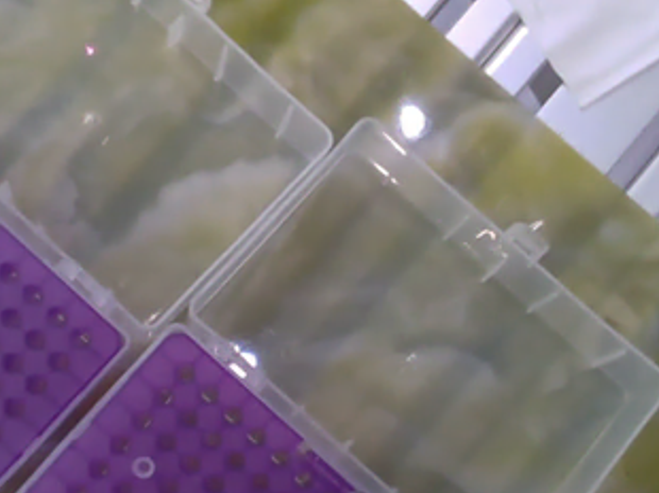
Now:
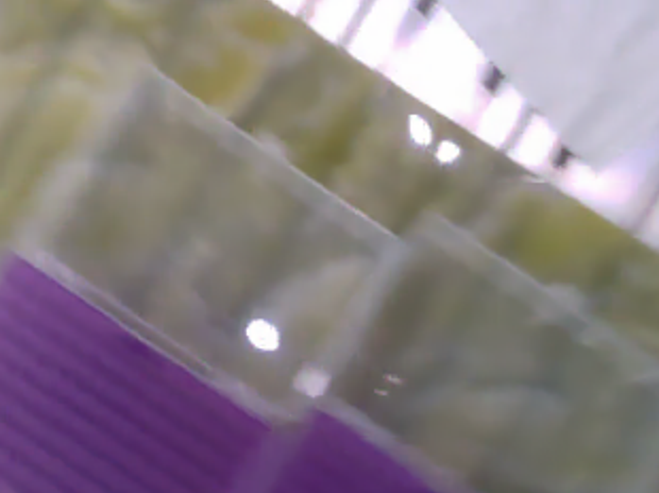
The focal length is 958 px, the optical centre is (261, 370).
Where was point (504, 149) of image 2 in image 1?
[479, 62]
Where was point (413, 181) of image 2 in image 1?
[362, 82]
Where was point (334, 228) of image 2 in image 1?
[254, 121]
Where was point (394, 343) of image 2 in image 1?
[306, 274]
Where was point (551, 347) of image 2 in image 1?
[497, 309]
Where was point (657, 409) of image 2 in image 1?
[614, 404]
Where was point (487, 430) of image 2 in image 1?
[404, 399]
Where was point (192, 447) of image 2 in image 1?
[16, 350]
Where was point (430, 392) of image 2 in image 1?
[341, 341]
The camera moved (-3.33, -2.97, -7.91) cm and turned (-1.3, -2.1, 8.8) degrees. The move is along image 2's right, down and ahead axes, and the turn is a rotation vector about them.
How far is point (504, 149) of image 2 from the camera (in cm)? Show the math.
Match in image 1: (479, 62)
Lens distortion: small
Corrected for the turn = (479, 62) rotated by (1.3, 2.1, -8.8) degrees = (466, 2)
Shift in y = 2 - 149 = -147 px
Pixels from centre = 2 - 370 = -368 px
Depth = (focal length * move down - pixels from centre * move ahead) / shift = (958 * (-2.97) - (-368) * (-7.91)) / (-147) = (-2845.26 - 2910.88) / (-147) = -5756.14 / (-147) = 39.2 cm
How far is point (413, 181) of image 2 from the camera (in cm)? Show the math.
Match in image 1: (362, 82)
Lens distortion: small
Corrected for the turn = (362, 82) rotated by (1.3, 2.1, -8.8) degrees = (351, 42)
Shift in y = 42 - 181 = -139 px
Pixels from centre = 42 - 370 = -328 px
Depth = (focal length * move down - pixels from centre * move ahead) / shift = (958 * (-2.97) - (-328) * (-7.91)) / (-139) = (-2845.26 - 2594.48) / (-139) = -5439.74 / (-139) = 39.1 cm
